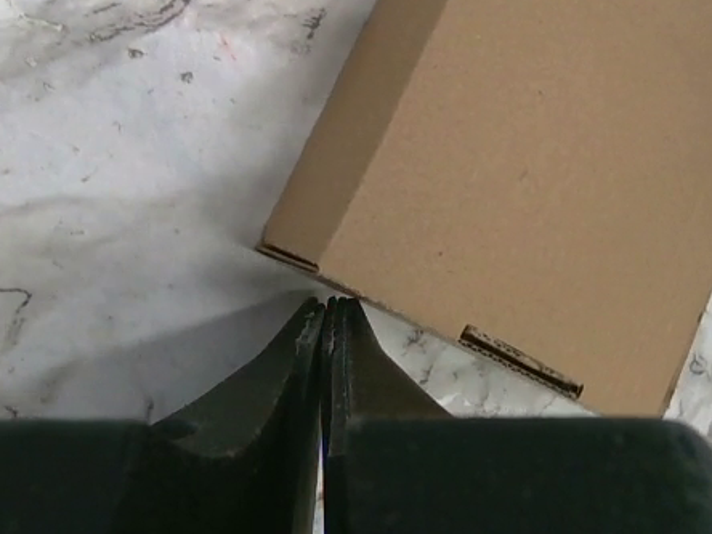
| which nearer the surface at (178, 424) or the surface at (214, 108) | The surface at (178, 424). |
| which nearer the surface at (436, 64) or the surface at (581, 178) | The surface at (436, 64). |
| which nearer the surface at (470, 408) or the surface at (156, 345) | The surface at (156, 345). |
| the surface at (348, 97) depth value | 5.6 inches. |
